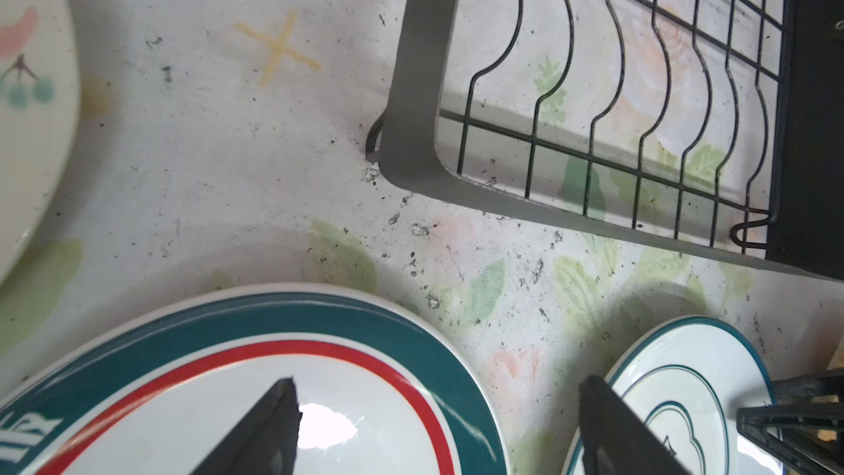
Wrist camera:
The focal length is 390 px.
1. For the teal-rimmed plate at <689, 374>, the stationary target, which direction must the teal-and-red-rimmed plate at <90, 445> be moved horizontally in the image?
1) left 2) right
2
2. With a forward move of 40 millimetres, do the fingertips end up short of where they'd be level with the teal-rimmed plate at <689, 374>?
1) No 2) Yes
2
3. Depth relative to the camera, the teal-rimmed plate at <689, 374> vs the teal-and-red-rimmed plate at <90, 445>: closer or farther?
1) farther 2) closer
1
